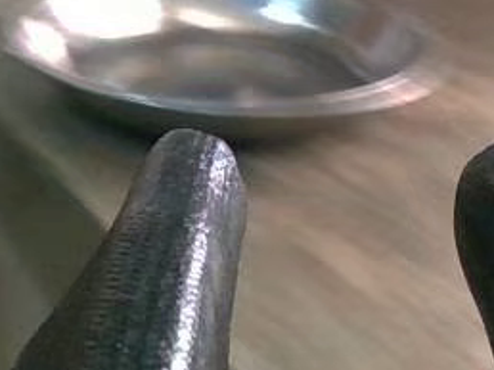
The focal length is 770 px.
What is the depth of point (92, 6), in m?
0.381
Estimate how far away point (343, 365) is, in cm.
19.8
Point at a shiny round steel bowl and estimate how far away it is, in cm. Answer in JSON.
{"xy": [226, 54], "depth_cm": 38.2}
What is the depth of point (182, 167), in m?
0.086
